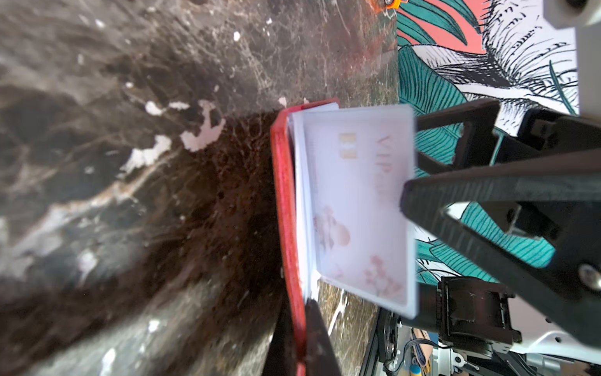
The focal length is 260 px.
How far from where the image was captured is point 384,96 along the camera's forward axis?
39.8 cm

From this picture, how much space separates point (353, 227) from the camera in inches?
4.96

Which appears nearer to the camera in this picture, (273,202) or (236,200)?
(236,200)

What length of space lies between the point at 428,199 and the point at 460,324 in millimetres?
346

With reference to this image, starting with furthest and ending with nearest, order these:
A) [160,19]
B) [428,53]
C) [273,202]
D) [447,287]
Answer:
1. [428,53]
2. [447,287]
3. [273,202]
4. [160,19]

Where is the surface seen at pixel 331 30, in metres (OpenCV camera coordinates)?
(0.024, -0.116, 0.197)

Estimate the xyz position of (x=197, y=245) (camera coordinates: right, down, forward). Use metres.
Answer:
(-0.035, 0.018, 0.091)

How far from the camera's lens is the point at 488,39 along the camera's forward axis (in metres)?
0.523

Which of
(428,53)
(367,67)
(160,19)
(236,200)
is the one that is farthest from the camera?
(428,53)

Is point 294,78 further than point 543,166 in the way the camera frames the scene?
Yes

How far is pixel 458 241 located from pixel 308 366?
0.251 ft

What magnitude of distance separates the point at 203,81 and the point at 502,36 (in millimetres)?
665

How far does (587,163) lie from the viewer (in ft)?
0.280

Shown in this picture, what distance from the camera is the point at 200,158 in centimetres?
9.0

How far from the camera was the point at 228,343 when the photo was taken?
106mm

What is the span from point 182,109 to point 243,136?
3.0 centimetres

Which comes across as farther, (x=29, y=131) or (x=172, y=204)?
(x=172, y=204)

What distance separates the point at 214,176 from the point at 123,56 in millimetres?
43

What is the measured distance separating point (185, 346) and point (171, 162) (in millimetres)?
55

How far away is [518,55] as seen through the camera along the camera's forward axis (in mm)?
510

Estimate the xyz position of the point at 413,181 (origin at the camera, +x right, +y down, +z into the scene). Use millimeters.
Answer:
(46, -3, 108)

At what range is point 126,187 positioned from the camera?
0.070m

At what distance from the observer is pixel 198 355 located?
0.093 meters
